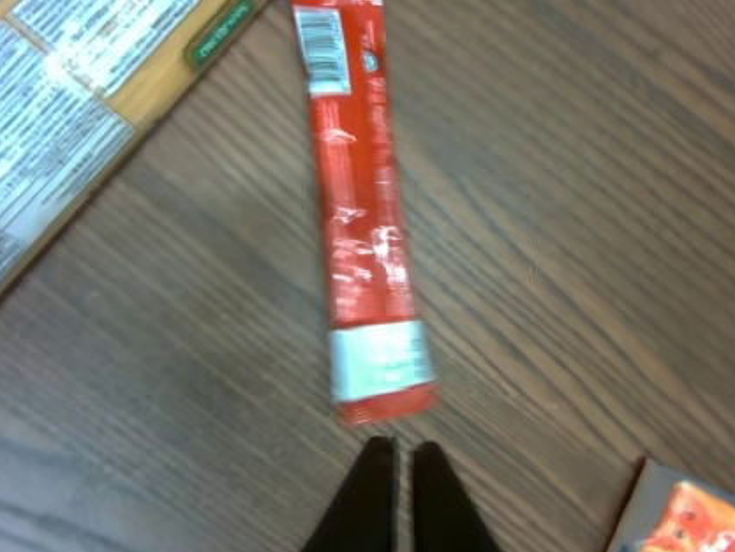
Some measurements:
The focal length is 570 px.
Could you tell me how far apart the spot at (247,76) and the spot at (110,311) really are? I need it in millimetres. 95 millimetres
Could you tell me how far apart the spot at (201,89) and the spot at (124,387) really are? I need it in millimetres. 107 millimetres
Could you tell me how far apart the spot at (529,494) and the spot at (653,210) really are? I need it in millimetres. 130 millimetres
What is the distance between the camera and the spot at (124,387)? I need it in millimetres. 203 millimetres
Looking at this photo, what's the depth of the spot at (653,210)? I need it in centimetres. 23.6 centimetres
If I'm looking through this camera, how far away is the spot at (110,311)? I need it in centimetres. 20.2 centimetres
